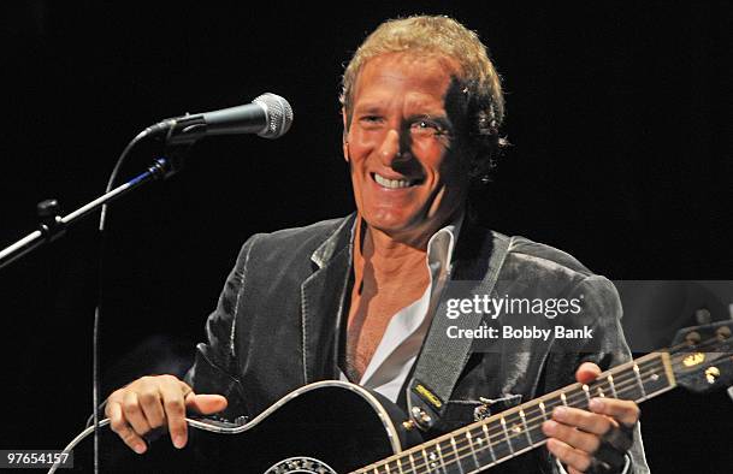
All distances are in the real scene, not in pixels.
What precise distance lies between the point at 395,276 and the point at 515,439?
0.72 meters

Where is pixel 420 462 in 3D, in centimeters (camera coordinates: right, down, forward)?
(13, 55, 534)

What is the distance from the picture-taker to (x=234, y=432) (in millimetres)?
5535

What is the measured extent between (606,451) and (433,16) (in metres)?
1.34

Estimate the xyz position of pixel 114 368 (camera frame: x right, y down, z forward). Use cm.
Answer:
(-70, 37, 616)

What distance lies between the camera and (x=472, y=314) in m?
5.64

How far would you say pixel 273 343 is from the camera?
5.93 m

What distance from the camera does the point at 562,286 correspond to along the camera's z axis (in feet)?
18.3

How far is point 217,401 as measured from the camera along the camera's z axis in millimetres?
5844

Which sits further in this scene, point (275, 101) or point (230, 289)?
point (230, 289)

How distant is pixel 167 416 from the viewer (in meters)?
5.73

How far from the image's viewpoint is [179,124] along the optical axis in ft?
15.3

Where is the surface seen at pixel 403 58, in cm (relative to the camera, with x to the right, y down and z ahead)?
(10, -46, 570)

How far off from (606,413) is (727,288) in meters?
0.54

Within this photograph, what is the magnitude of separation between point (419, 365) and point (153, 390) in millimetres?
732

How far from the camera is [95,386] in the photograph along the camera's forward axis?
4816 millimetres

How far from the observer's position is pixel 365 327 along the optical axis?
5793 mm

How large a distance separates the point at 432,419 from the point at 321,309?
1.73 ft

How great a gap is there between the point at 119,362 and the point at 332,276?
69 cm
